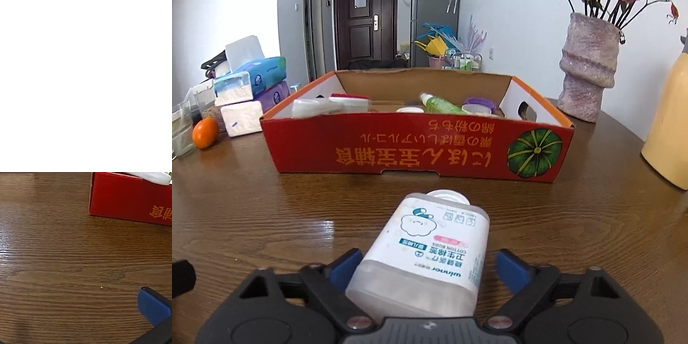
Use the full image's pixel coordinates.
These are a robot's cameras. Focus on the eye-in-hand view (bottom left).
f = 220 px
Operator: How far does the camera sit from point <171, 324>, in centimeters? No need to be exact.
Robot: 8 centimeters, roughly.
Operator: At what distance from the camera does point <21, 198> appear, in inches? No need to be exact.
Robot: Maybe 13 inches.
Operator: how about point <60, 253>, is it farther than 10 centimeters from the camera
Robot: yes
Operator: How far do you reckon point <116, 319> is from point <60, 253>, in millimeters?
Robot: Close to 99 millimeters.
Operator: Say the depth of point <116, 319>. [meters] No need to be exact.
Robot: It's 0.20 meters away.
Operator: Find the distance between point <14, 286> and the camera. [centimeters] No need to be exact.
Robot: 21 centimeters or so.
